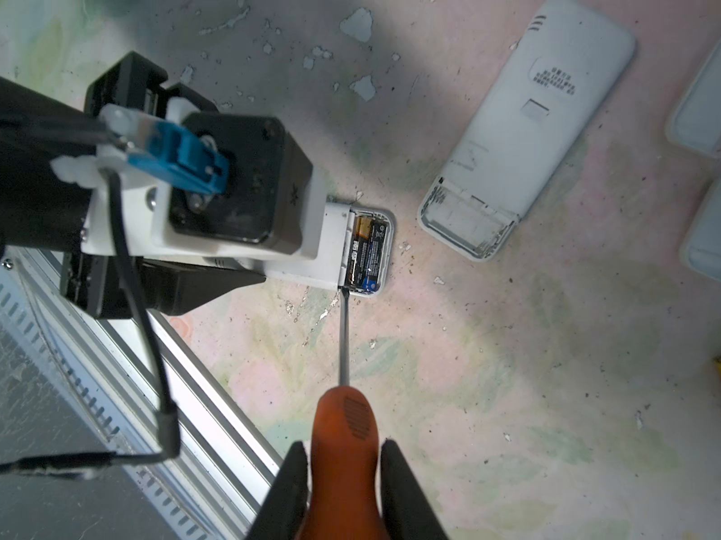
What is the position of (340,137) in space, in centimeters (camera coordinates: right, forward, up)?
(-1.4, 20.9, 8.3)

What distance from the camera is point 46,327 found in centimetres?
25.7

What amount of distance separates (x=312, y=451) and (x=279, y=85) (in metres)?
0.215

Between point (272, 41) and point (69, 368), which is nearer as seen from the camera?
point (272, 41)

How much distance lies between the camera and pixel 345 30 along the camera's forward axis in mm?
203

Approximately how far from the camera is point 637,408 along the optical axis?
20.4 centimetres

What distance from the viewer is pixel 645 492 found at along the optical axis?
8.21 inches

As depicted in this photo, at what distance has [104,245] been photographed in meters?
0.105

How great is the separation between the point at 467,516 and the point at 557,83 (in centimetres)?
27.3

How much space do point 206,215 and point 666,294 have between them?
9.99 inches

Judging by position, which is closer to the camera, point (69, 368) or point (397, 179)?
point (397, 179)

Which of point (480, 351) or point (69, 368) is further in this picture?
point (69, 368)

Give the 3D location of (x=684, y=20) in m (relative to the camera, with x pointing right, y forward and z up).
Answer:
(0.173, 0.182, 0.126)

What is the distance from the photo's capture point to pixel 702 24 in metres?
0.181

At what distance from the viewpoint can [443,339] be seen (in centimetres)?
21.4

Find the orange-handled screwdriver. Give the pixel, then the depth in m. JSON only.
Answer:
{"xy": [344, 434], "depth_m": 0.080}

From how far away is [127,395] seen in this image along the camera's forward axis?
253 mm

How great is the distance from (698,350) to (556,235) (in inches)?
4.14
